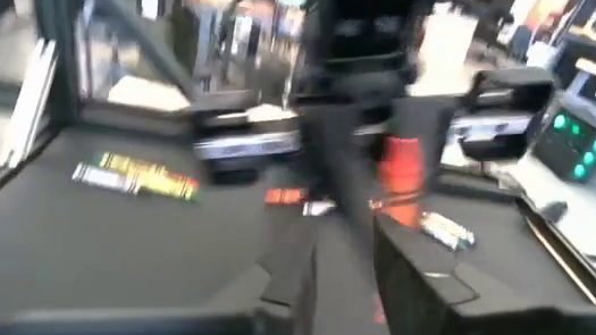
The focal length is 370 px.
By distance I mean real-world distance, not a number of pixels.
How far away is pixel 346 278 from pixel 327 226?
0.08 metres

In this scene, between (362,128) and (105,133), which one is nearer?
(362,128)

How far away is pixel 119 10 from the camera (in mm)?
450

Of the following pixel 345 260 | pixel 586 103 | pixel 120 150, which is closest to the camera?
pixel 345 260

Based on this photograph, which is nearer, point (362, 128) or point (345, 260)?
point (362, 128)

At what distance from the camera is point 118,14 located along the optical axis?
45.2 centimetres

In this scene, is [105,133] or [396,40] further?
[105,133]

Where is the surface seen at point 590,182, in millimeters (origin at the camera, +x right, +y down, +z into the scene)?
(2401, 121, 2922)

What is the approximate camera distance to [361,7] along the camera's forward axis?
0.17 meters

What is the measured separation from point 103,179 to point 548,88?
44.0 centimetres

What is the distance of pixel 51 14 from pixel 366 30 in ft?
1.46

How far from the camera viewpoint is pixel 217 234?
0.41m

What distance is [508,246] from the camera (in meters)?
0.51

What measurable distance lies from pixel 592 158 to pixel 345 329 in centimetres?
326.6

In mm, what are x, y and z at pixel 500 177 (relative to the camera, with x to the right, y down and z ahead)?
(364, 18, 650)

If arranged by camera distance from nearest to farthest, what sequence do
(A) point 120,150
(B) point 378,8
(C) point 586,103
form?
1. (B) point 378,8
2. (A) point 120,150
3. (C) point 586,103

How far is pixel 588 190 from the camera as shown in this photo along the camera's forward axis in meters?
2.78

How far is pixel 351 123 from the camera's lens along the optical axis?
17.8cm

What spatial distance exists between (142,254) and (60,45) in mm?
303

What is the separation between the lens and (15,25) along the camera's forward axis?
273.8 centimetres

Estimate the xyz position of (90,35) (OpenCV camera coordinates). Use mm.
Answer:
(-281, -178, 505)

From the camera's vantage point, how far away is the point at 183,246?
1.248ft

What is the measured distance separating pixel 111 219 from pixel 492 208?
55.2 centimetres
